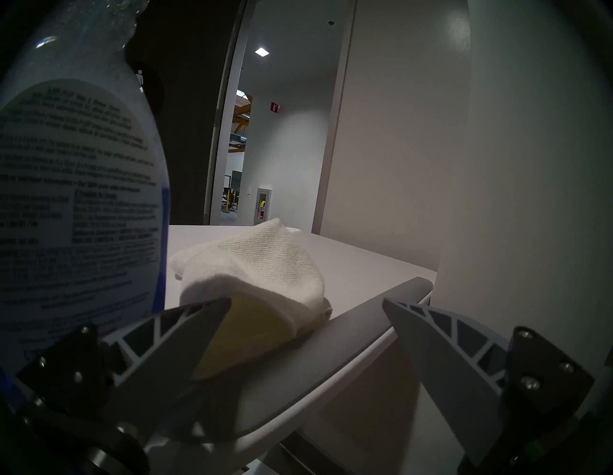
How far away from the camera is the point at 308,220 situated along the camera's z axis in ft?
9.539

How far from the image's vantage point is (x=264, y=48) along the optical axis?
2.356 meters

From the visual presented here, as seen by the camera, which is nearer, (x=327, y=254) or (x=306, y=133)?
(x=327, y=254)

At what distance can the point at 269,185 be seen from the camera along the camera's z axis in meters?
3.425

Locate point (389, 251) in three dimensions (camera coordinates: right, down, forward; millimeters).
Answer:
(233, 35, 641)

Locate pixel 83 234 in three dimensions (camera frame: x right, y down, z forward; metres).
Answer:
(-0.079, -0.001, 0.070)

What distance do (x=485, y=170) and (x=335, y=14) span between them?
7.649 ft

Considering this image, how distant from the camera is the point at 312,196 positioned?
2.838 meters

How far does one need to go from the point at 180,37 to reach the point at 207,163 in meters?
0.706

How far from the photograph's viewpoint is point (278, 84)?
3184 millimetres

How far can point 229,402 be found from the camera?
0.109 m

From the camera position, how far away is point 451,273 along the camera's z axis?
0.311m

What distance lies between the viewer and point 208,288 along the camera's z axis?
13.9 cm

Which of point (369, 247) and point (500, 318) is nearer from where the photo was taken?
point (500, 318)

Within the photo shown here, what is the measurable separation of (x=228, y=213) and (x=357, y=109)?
470.1 cm

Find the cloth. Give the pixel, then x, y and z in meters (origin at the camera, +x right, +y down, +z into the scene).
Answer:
(262, 265), at (-0.040, 0.025, 0.213)

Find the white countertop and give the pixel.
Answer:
(358, 265)

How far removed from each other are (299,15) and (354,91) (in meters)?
1.888

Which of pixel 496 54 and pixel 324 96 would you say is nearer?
pixel 496 54
